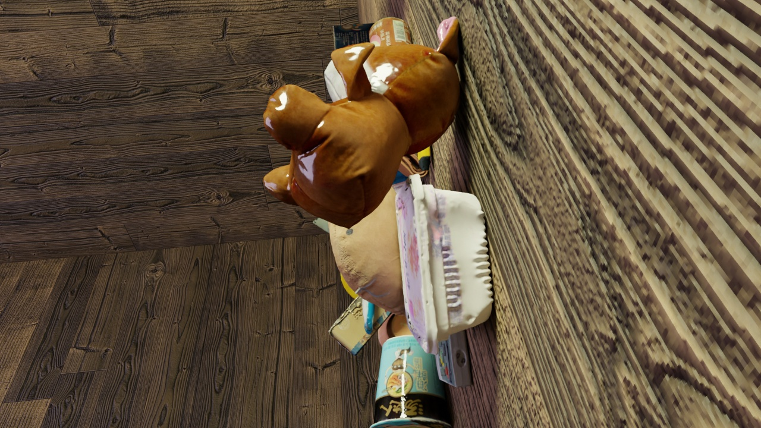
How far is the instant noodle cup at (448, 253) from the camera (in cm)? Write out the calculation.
Edge pixels: (417, 175), (434, 354)
Real size across the line of sight ≈ 15.7 cm
Apparent size = √((434 - 417)² + (354 - 175)²) = 180 px
Focal length ≈ 550 px
Depth = focal length × real size / apparent size = 550 × 15.7 / 180 = 48.0 cm
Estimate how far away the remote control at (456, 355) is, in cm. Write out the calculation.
Edge pixels: (452, 334), (459, 387)
Real size across the line of sight ≈ 5.9 cm
Apparent size = √((459 - 452)² + (387 - 334)²) = 53 px
Depth = focal length × real size / apparent size = 550 × 5.9 / 53 = 61.2 cm
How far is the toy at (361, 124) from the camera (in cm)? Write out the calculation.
Edge pixels: (453, 17), (286, 203)
Real size across the line of sight ≈ 20.4 cm
Apparent size = √((453 - 286)² + (203 - 17)²) = 250 px
Depth = focal length × real size / apparent size = 550 × 20.4 / 250 = 44.9 cm
